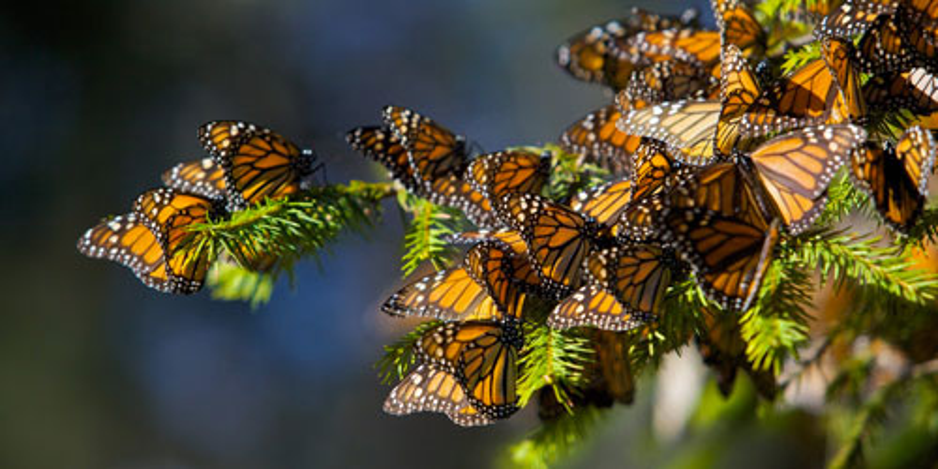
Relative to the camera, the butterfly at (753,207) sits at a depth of 15.5in.
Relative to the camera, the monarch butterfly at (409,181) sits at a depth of 20.5in.
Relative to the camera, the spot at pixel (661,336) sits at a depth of 17.0in.
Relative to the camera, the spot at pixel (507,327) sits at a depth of 17.4in.
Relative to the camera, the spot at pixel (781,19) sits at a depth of 21.4in.
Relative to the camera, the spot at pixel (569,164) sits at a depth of 21.0in.
